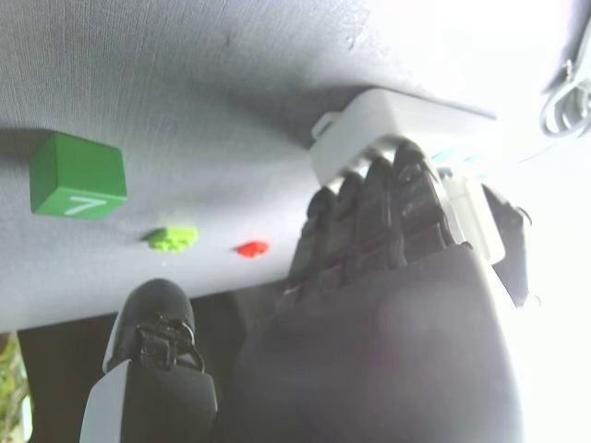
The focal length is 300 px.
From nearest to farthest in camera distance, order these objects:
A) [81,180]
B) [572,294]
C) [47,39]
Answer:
[47,39] < [81,180] < [572,294]

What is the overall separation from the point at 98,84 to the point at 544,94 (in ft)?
1.336

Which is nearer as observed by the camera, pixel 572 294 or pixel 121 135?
pixel 121 135

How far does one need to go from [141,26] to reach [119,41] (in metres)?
0.013

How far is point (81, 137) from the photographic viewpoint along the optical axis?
7.09 inches

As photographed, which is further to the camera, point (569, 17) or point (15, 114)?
point (569, 17)

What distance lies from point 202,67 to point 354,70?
3.82 inches

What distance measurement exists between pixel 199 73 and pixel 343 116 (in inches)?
4.15

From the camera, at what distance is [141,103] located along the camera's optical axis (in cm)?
17.1

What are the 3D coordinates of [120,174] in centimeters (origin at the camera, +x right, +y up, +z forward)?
(-12.0, 3.4, 18.6)

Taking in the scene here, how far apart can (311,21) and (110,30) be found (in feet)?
0.312

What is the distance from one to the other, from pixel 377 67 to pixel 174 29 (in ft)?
0.419

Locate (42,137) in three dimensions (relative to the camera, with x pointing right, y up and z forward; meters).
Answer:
(-0.157, 0.054, 0.170)

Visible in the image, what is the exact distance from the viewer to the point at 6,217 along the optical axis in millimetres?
229

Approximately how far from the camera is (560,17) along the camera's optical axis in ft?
0.700

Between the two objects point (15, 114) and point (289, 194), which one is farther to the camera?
point (289, 194)

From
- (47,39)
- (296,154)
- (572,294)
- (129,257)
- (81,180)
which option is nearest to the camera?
(47,39)

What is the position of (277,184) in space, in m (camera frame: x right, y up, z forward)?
(-0.038, 0.050, 0.326)

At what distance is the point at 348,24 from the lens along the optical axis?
6.50 inches

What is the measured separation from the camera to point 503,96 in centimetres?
29.5

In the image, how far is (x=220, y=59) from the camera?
161mm

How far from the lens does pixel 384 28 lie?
17.5 centimetres

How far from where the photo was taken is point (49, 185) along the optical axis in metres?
0.164
